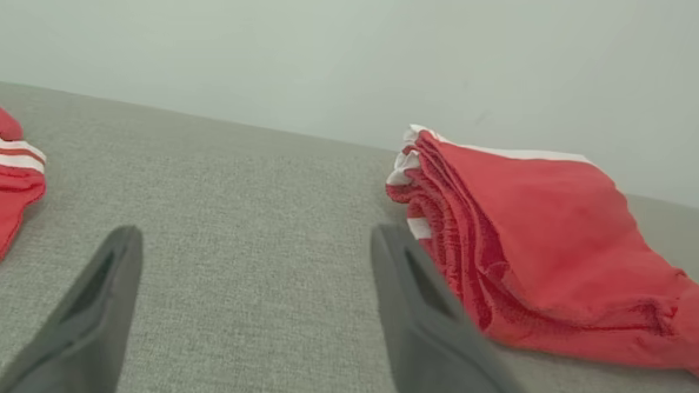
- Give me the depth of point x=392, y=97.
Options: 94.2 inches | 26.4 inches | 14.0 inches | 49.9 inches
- 26.4 inches
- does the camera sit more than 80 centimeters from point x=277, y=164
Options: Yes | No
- No
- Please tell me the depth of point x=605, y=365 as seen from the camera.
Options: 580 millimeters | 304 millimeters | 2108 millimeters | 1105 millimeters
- 304 millimeters
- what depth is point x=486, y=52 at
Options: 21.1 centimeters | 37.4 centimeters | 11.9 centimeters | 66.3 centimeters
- 66.3 centimeters
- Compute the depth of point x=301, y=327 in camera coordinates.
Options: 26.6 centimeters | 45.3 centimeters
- 26.6 centimeters
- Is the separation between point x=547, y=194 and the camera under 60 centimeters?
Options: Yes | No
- Yes
